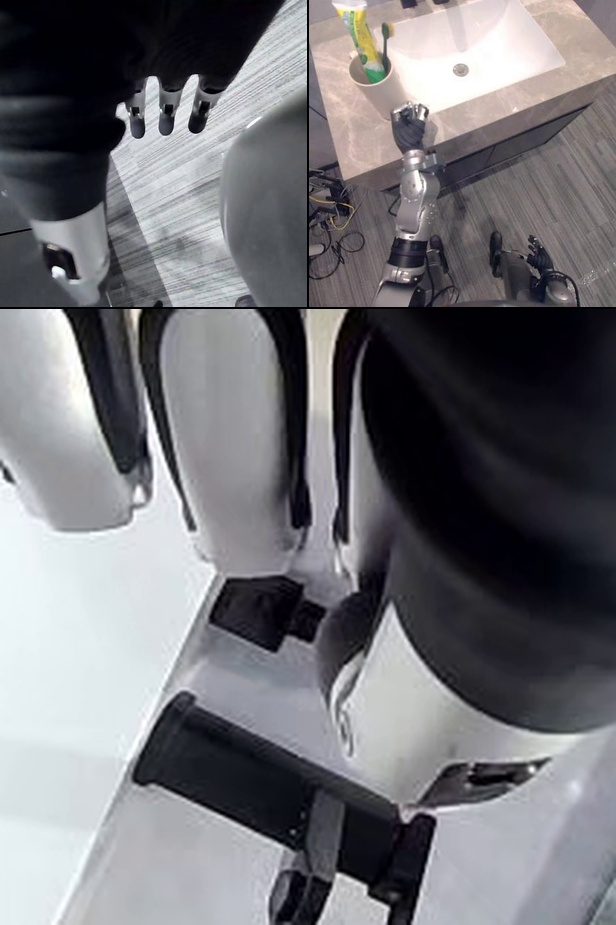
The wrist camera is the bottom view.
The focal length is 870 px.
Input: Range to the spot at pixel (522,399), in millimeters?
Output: ~64 mm
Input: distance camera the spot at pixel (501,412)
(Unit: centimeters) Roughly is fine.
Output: ~7 cm
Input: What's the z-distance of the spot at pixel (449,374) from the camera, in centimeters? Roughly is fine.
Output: ~7 cm
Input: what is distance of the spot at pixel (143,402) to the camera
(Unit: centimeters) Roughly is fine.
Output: ~11 cm
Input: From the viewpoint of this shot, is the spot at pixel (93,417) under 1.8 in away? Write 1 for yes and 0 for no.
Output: 0
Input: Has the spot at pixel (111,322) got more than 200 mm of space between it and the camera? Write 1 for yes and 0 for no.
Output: 0
